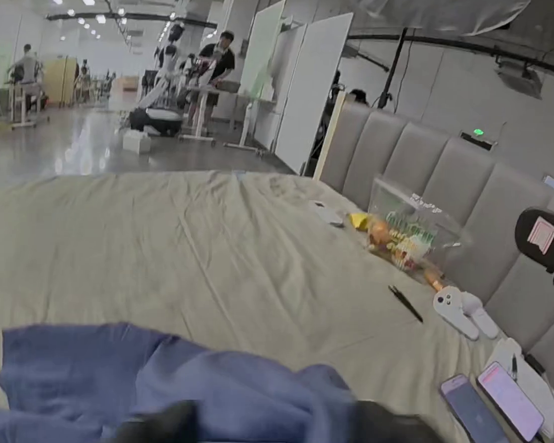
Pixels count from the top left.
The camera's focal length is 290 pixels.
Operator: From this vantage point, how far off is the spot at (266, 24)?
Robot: The z-distance from the camera to the spot at (266, 24) is 3584 mm.
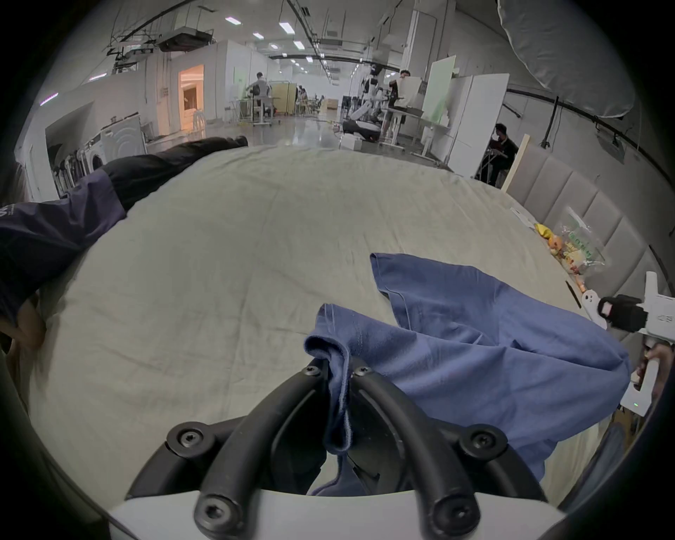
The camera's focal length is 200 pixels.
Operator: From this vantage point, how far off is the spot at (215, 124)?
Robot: The z-distance from the camera to the spot at (215, 124) is 4185 mm.
